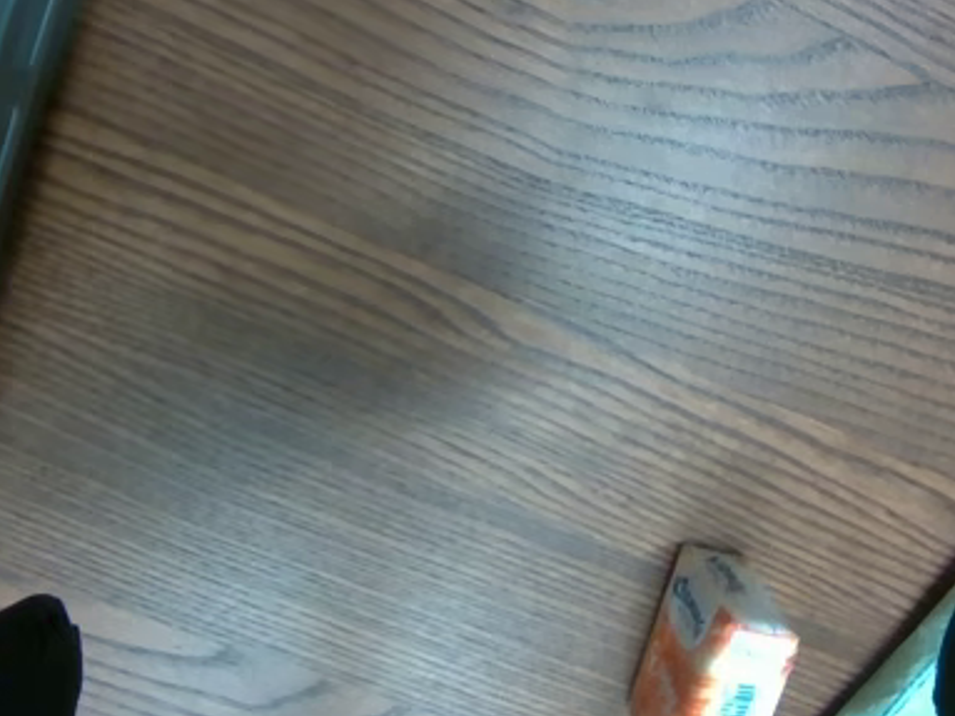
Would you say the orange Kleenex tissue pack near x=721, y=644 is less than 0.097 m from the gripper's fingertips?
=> No
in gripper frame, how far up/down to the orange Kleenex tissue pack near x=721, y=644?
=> 0.121 m down
